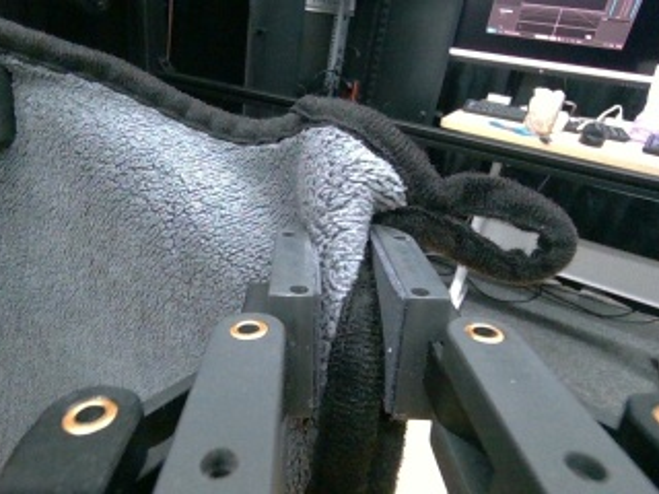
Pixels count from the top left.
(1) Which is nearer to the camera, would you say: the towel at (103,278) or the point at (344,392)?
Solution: point at (344,392)
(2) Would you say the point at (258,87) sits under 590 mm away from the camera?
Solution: no
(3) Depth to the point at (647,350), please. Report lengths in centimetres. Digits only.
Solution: 159.7
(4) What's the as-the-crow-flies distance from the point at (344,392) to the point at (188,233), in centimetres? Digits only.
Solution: 5.9
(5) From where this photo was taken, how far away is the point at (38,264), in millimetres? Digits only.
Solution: 131
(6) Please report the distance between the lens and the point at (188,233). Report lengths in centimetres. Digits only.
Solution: 11.4
